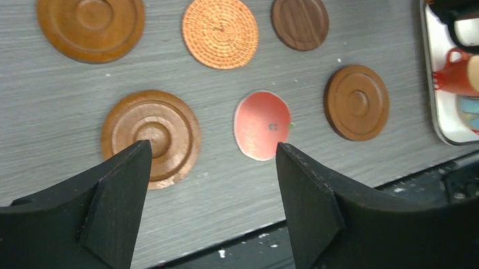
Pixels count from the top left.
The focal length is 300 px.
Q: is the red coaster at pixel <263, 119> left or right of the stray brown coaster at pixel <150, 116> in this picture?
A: right
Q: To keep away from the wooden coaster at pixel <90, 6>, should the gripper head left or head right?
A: right
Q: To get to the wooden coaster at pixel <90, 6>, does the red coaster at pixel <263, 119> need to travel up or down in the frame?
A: up
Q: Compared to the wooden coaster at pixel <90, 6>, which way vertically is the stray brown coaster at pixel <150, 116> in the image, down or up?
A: down
